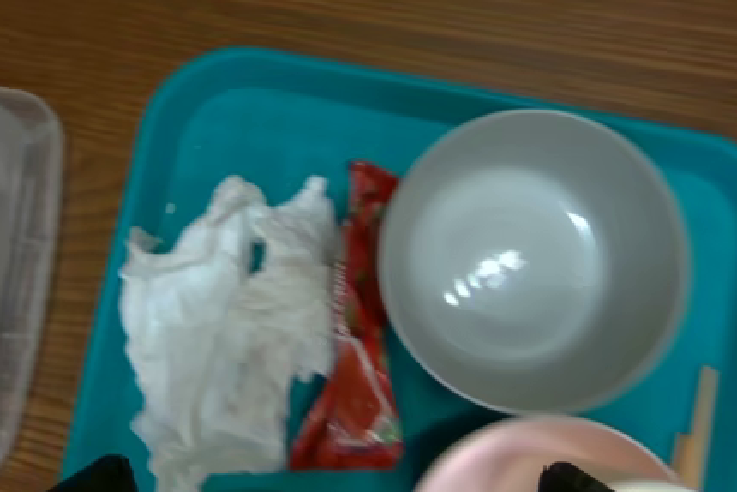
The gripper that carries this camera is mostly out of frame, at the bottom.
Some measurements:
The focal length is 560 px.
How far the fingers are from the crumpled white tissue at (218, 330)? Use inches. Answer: approx 5.8 in
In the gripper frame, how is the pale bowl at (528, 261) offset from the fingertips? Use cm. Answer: Using the gripper's own axes, the move from the fingertips to the pale bowl at (528, 261) is 8.8 cm right, 3.0 cm down and 16.8 cm forward.
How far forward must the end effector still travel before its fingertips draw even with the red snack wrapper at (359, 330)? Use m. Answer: The red snack wrapper at (359, 330) is 0.125 m ahead.
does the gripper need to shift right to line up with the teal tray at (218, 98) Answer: no
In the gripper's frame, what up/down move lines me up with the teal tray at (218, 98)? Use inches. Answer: The up/down move of the end effector in its own frame that lines it up with the teal tray at (218, 98) is 1.4 in up.
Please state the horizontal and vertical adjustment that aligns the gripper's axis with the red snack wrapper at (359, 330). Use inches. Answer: The sideways and vertical offset from the gripper's axis to the red snack wrapper at (359, 330) is 0.3 in right and 1.7 in down.
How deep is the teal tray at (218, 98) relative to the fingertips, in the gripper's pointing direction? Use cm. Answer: Something like 21.5 cm.
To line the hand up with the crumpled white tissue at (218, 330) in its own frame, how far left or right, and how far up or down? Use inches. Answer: The in-plane displacement from the gripper axis to the crumpled white tissue at (218, 330) amounts to 2.0 in left and 1.8 in down.
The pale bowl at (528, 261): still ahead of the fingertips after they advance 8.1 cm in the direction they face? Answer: yes
